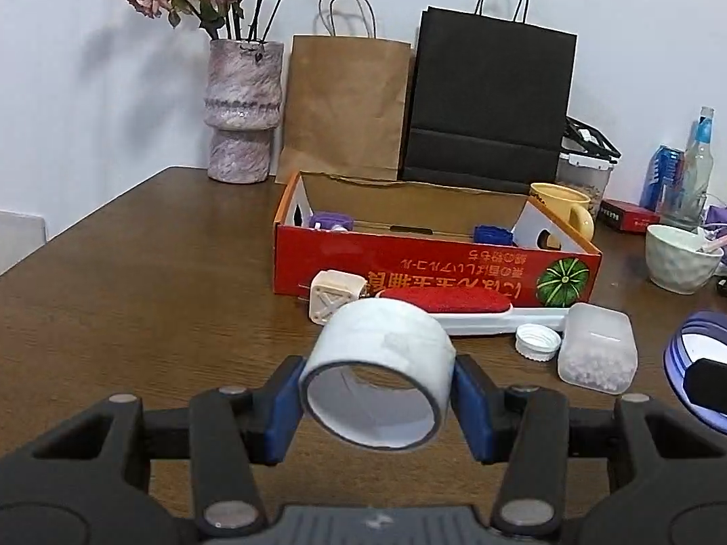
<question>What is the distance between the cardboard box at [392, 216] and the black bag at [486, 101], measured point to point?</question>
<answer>Around 25.6cm, point to point.</answer>
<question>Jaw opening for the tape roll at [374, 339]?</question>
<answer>Close to 3.8cm.</answer>
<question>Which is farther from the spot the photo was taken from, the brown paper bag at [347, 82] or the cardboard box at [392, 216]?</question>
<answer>That's the brown paper bag.</answer>
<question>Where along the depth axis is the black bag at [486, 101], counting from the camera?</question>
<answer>76.7cm.</answer>
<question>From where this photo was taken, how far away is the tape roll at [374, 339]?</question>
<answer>Around 13.0cm.</answer>
